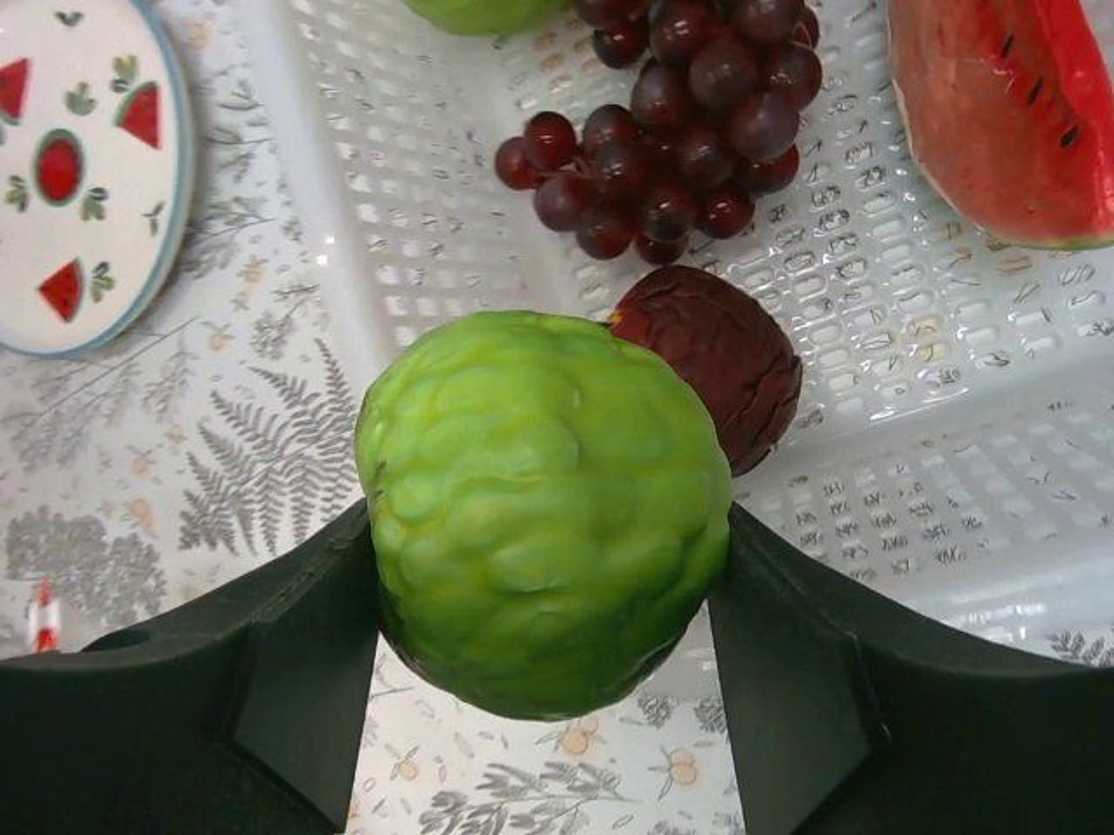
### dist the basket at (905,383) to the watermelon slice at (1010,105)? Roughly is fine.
9 cm.

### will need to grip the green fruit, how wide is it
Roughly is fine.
6 cm.

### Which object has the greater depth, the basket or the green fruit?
The basket.

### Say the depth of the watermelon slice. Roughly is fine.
18 cm.

